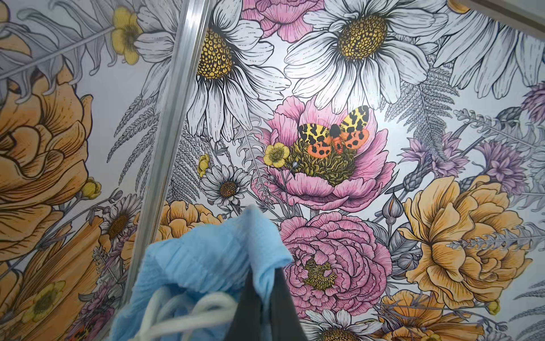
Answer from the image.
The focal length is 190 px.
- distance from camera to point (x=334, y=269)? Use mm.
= 531
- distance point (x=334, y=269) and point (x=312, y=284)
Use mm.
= 80
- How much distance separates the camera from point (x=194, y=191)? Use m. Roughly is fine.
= 0.51
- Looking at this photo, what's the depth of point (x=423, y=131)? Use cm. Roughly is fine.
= 42
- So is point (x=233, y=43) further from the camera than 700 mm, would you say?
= no
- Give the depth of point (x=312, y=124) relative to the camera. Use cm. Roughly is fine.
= 44
